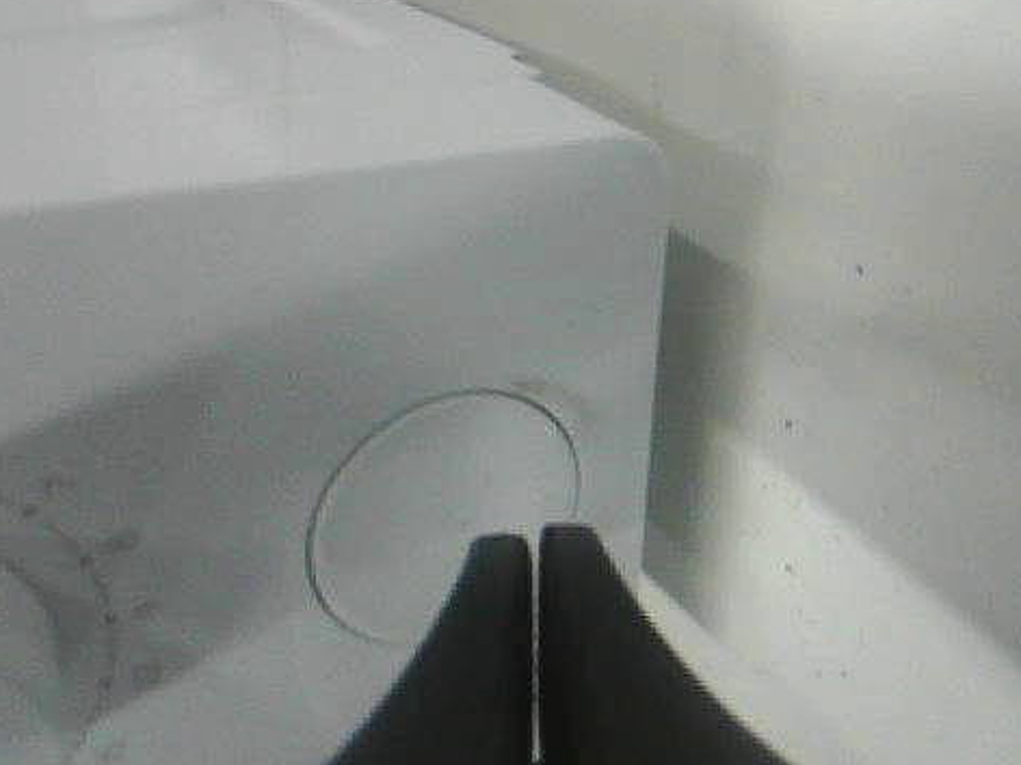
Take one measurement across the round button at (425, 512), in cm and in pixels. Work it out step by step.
Physical size ≈ 3.5 cm
Edge pixels: (317, 601), (550, 411)
Apparent size = √((550 - 317)² + (601 - 411)²) = 301 px
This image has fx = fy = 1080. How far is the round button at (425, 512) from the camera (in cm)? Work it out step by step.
Depth = focal length · physical size / apparent size = 1080 · 3.5 / 301 = 12.6 cm
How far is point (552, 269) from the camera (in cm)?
12.2
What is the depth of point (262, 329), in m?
0.108
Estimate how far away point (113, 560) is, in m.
0.110
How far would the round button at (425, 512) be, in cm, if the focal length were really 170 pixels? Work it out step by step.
Depth = focal length · physical size / apparent size = 170 · 3.5 / 301 = 2.0 cm
